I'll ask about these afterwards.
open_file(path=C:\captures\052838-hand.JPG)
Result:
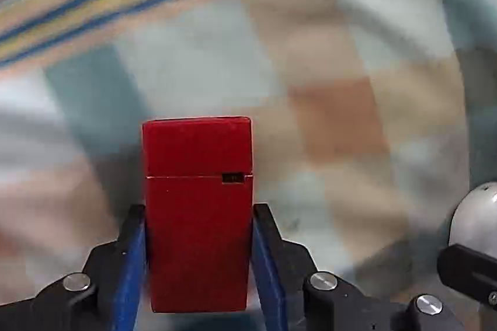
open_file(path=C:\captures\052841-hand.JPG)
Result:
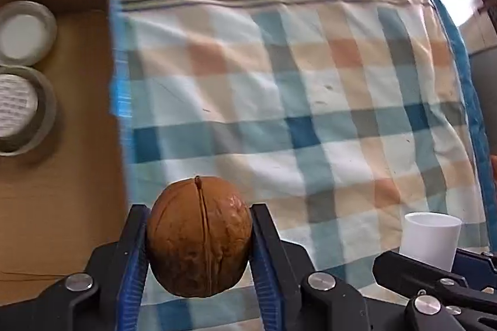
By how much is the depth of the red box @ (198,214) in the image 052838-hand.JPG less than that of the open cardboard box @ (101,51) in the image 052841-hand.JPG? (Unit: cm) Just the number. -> 19.3
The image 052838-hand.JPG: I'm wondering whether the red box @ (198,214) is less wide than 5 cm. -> Yes.
